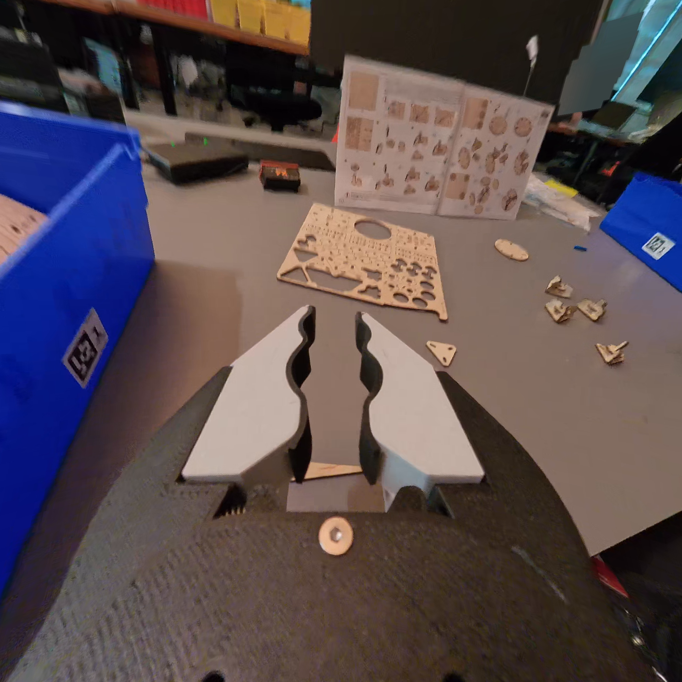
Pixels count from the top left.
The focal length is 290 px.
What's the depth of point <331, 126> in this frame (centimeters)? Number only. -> 222
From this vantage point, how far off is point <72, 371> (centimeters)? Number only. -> 15
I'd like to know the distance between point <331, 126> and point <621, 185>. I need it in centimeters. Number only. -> 208
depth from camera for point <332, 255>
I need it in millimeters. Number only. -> 333
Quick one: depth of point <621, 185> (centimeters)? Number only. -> 193
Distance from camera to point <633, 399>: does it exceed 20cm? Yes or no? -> yes
